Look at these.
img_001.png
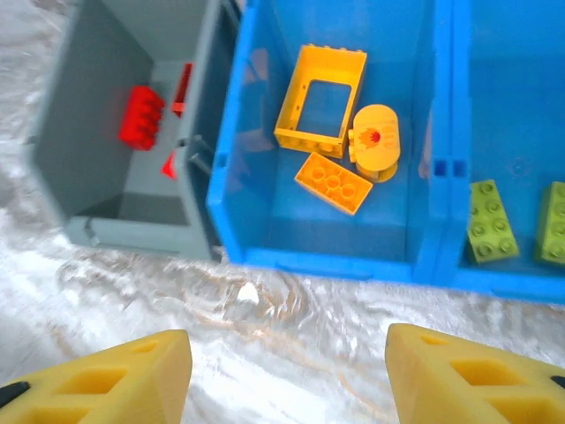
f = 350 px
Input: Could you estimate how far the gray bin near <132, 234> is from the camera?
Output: 304 mm
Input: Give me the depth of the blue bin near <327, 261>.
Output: 260 mm
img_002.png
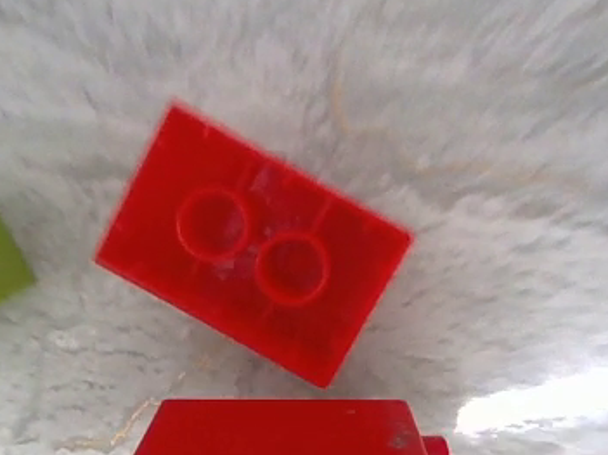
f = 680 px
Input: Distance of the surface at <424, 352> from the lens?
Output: 140 mm
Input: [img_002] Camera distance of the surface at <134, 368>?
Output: 144 mm
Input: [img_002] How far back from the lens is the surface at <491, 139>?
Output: 137 mm
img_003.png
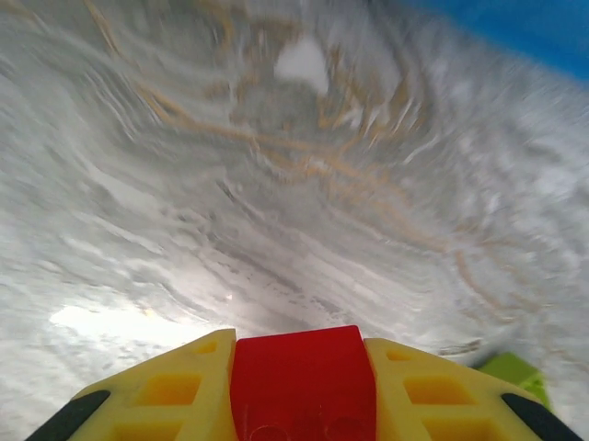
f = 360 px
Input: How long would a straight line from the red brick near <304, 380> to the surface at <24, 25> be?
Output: 133 mm
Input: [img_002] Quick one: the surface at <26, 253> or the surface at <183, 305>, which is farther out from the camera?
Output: the surface at <26, 253>
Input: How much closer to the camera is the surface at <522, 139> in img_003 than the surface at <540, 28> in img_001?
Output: 121 mm
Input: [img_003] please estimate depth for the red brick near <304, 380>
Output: 70 mm
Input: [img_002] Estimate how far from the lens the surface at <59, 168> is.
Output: 142 mm
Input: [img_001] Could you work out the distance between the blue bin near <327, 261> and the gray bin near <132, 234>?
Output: 173 mm
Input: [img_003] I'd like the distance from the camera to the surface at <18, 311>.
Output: 125 mm
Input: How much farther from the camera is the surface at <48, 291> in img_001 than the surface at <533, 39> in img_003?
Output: 223 mm
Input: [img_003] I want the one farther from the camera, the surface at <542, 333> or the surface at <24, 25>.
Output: the surface at <542, 333>
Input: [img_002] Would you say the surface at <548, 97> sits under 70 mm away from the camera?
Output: no
